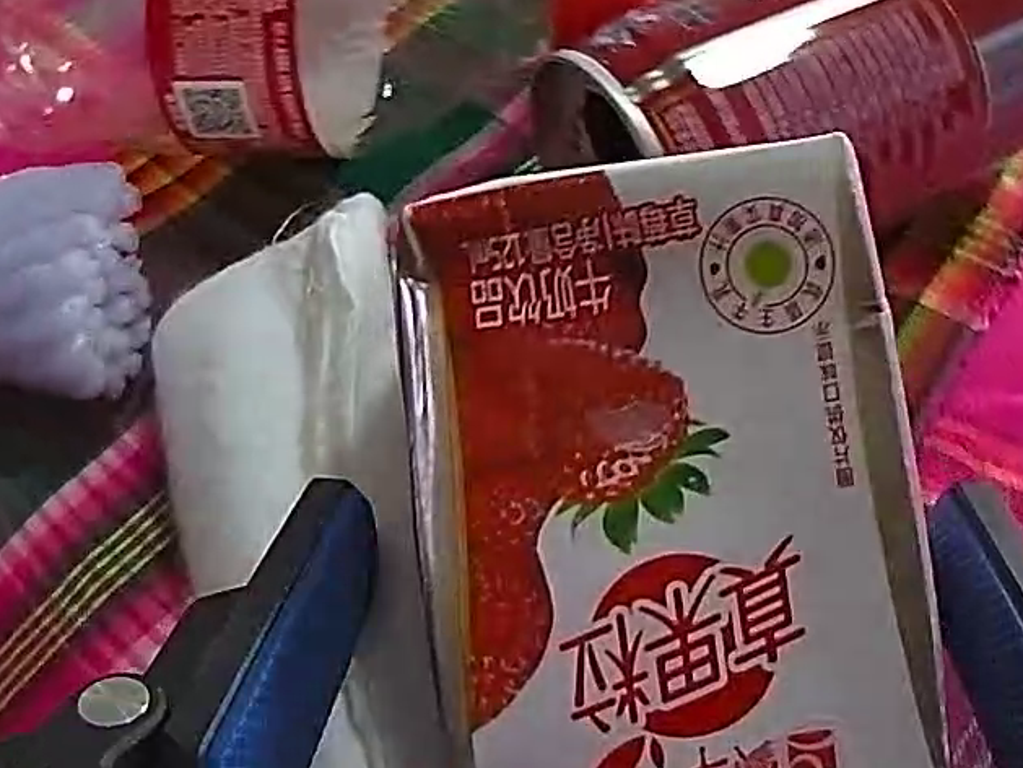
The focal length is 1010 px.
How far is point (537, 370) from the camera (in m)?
0.106
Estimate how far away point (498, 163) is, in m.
0.199
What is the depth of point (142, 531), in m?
0.144
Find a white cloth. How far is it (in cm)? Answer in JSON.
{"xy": [278, 363], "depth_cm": 13.9}
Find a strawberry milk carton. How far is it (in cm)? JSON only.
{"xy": [659, 415], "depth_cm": 10.3}
